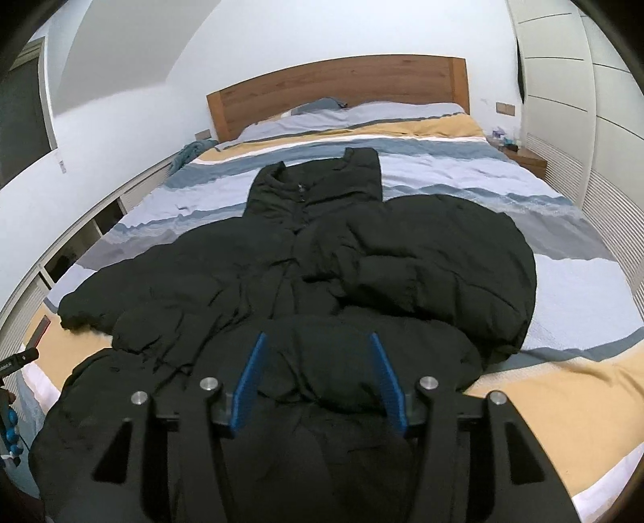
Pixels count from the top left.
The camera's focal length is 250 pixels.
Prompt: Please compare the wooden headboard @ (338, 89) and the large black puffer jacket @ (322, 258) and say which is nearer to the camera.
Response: The large black puffer jacket.

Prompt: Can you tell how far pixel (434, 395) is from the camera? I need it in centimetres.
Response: 6.6 cm.

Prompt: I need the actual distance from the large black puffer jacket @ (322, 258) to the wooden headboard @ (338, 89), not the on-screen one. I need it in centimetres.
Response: 151.5 cm.

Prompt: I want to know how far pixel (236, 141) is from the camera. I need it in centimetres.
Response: 138.8 cm.

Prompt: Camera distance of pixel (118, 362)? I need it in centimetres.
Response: 20.7 cm.

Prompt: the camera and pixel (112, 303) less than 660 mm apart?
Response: Yes.

